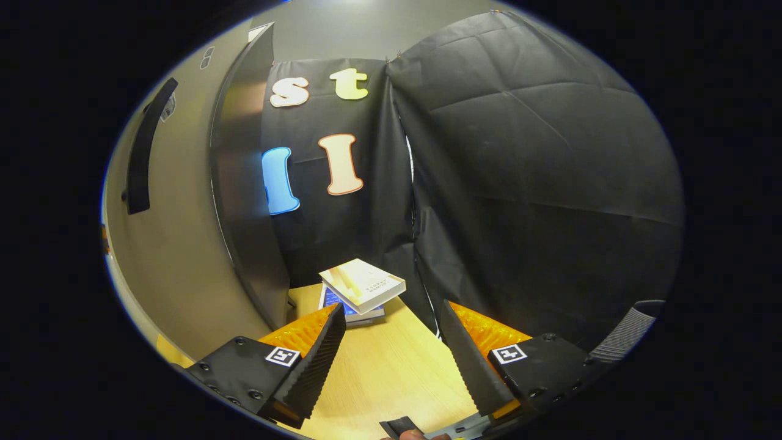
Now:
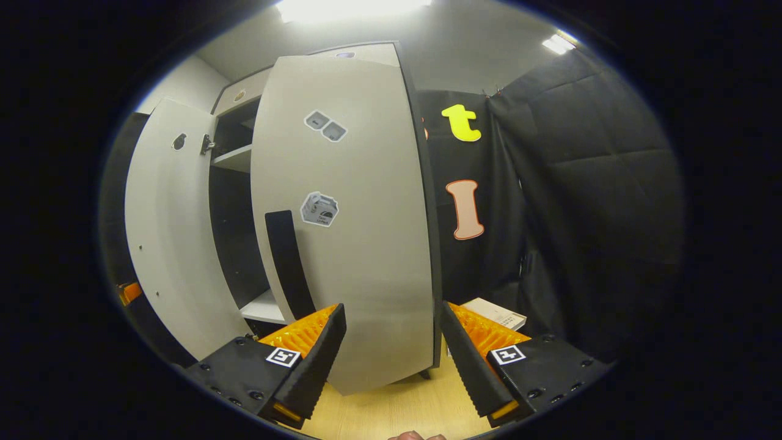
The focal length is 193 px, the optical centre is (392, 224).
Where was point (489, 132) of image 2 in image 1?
[381, 92]
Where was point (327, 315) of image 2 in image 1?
on the gripper
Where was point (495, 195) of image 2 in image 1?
[379, 150]
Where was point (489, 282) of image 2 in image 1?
[378, 243]
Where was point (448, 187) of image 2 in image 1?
[321, 141]
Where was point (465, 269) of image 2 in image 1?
[345, 228]
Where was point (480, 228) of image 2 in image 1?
[358, 183]
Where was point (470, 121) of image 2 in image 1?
[359, 82]
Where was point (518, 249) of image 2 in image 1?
[406, 205]
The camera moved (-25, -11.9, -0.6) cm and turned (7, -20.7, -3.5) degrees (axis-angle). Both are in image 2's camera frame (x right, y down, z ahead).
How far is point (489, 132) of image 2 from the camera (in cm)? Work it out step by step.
Match in image 1: (381, 92)
Lens distortion: too large to triangulate
Depth ≈ 85.5 cm
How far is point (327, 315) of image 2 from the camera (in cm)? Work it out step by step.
Match in image 1: it moves with the camera, so can't triangulate
Depth ≈ 12.2 cm
